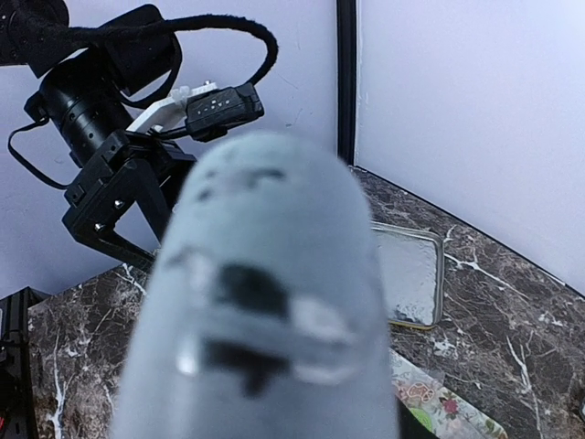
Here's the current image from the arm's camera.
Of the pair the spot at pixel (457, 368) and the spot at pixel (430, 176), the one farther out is the spot at pixel (430, 176).
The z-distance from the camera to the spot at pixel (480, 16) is 345 millimetres.
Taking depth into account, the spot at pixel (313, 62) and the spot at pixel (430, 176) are 320 millimetres apart.
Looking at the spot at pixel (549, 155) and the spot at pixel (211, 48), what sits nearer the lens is the spot at pixel (549, 155).
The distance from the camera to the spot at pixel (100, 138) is 193 millimetres.
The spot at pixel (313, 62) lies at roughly 569 millimetres from the camera.
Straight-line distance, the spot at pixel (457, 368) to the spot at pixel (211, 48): 564 millimetres.
